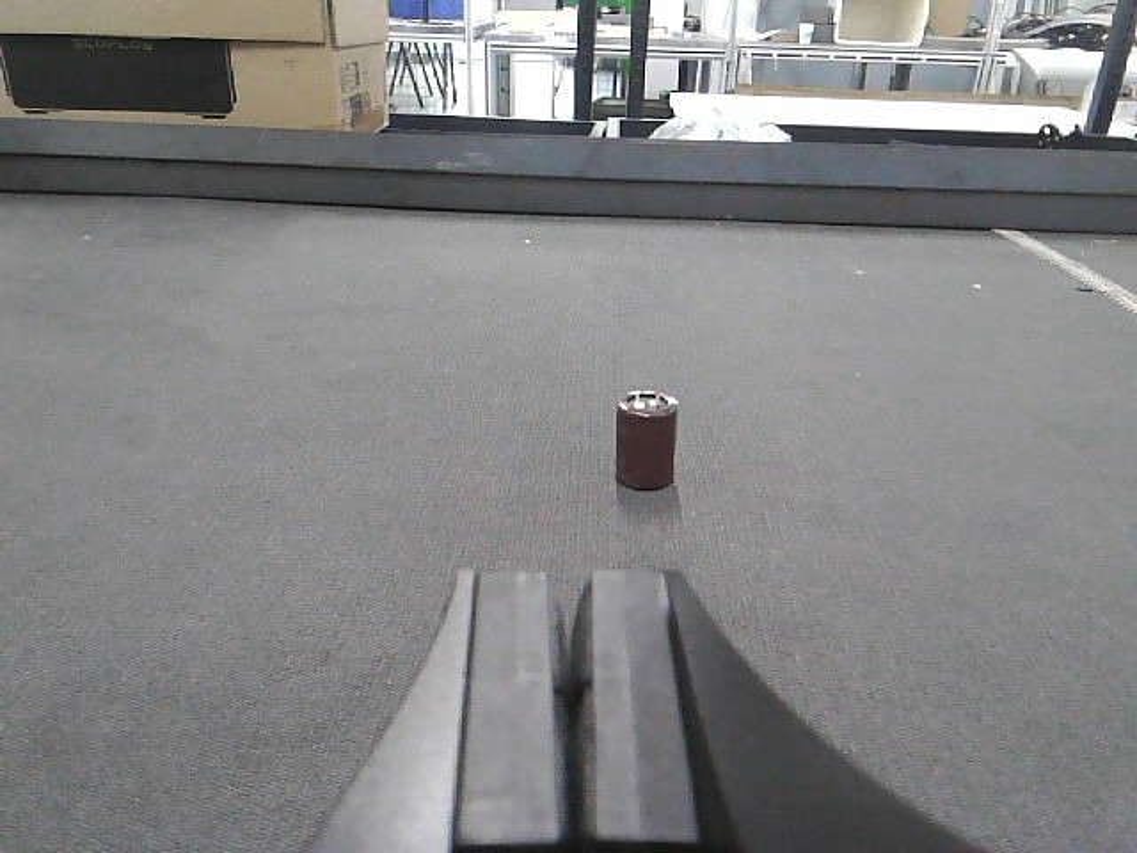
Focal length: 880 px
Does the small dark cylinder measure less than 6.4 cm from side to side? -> yes
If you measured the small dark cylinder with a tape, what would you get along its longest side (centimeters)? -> 4.8 cm
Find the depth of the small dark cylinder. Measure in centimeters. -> 41.7 cm
